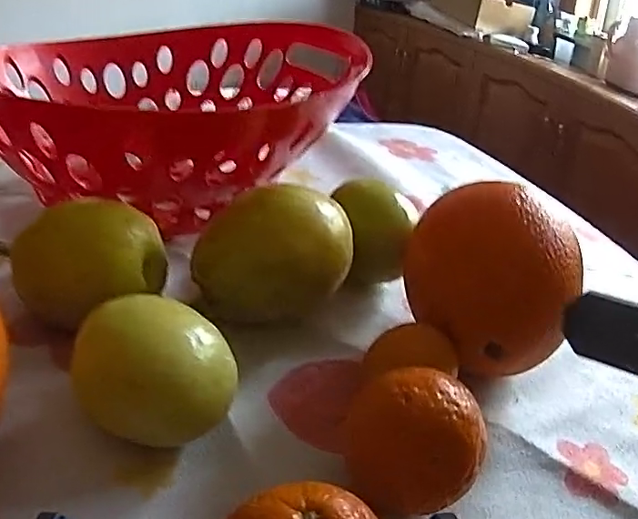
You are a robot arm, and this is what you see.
Input: which of the spot at pixel (276, 439) and the spot at pixel (351, 165) does the camera see from farther away
Output: The spot at pixel (351, 165).
Input: which of the red perforated basket at pixel (156, 122) and the spot at pixel (236, 468) does the camera see from farther away
Output: The red perforated basket at pixel (156, 122).
Input: which of the spot at pixel (435, 105) and the spot at pixel (521, 422) does the camera see from farther away
Output: The spot at pixel (435, 105).
Input: which of the spot at pixel (13, 15) and the spot at pixel (142, 204) does the camera see from farther away
Output: The spot at pixel (13, 15).
